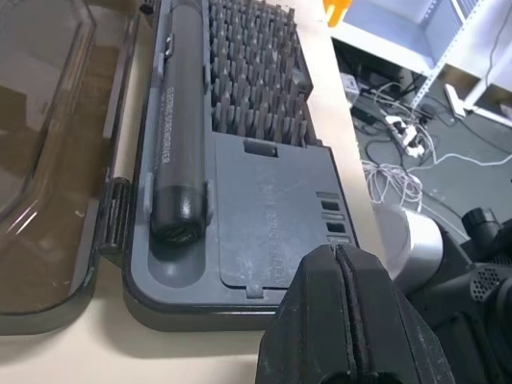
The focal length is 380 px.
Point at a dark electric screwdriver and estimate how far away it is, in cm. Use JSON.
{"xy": [178, 204], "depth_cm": 11.5}
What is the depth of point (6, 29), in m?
0.159
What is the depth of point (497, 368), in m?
0.211
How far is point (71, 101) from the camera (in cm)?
14.9
